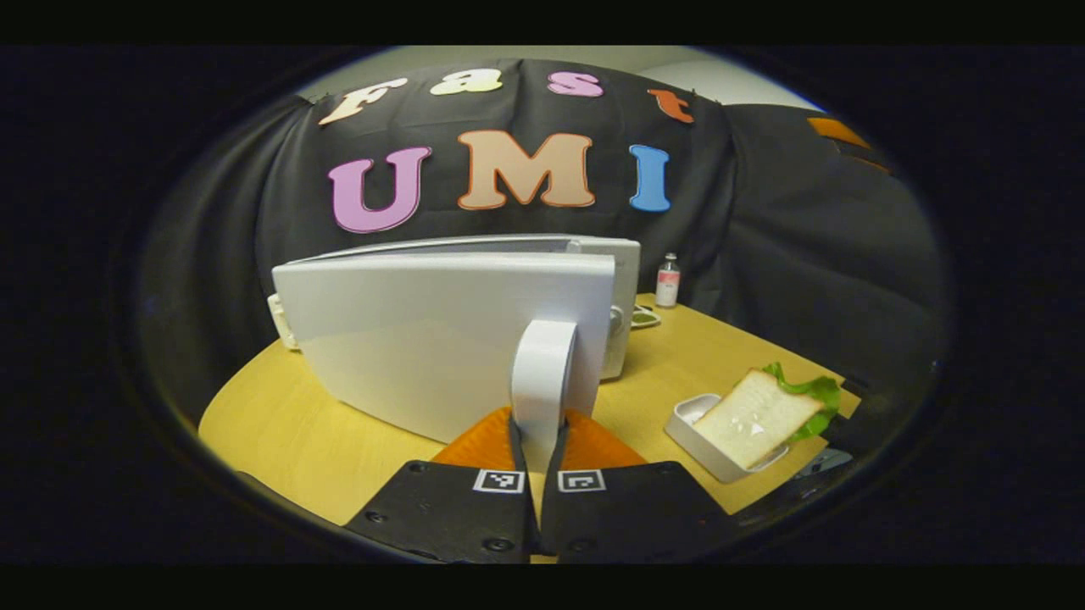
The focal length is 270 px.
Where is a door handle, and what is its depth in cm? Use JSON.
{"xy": [542, 373], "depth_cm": 10.9}
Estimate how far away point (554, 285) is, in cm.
12.1
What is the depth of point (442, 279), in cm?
12.9
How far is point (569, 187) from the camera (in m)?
0.658
